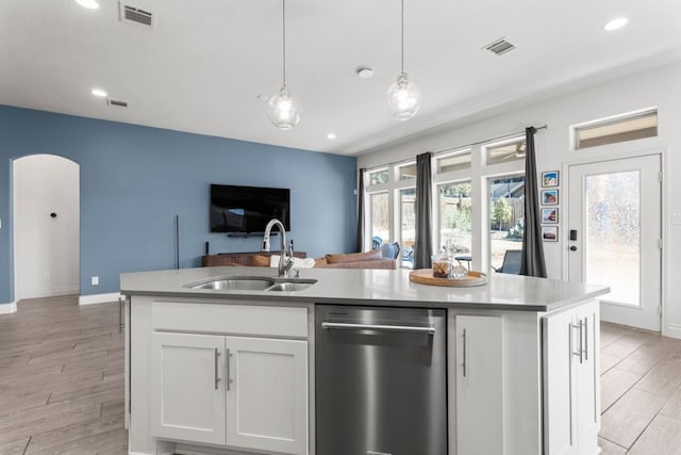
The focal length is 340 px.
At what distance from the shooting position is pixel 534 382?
4.54 feet

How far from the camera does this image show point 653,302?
3621 millimetres

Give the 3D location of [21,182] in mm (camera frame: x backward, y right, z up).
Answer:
(-5477, -5192, 728)

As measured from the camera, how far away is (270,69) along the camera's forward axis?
142 inches

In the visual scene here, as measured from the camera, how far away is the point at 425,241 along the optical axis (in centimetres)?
616

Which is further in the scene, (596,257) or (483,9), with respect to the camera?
(596,257)

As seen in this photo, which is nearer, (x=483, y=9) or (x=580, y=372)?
(x=580, y=372)

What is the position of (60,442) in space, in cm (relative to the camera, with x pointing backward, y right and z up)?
(-188, -157, -121)

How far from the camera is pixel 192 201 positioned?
19.8ft

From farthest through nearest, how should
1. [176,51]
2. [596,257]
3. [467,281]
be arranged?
1. [596,257]
2. [176,51]
3. [467,281]

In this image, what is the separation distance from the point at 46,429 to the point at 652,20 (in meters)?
5.27

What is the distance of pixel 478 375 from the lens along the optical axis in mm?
1426

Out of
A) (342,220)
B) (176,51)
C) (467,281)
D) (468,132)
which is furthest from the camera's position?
(342,220)

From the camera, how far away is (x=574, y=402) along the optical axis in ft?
5.09

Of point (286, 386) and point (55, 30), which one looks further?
point (55, 30)

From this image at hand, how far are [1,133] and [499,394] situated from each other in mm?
6551

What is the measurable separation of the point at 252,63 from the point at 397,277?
2724 millimetres

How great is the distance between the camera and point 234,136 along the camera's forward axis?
6305mm

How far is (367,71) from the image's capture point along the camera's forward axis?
12.0 feet

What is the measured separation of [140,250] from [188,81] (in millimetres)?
3061

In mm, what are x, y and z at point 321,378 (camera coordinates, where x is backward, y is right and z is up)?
(-1564, -87, -703)

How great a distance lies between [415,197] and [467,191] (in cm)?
106

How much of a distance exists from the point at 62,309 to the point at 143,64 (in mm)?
3744
